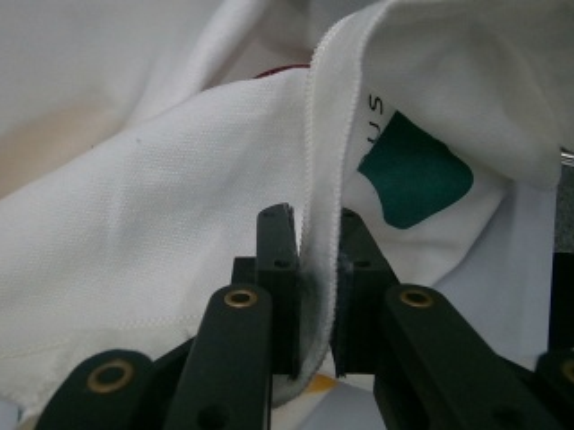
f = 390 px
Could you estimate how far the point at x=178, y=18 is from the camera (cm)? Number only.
19.1

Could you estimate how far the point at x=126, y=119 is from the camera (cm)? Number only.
19.5

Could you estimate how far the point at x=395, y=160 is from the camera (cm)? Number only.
19.4

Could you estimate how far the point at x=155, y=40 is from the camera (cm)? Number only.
19.3

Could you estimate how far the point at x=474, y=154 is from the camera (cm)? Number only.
19.7

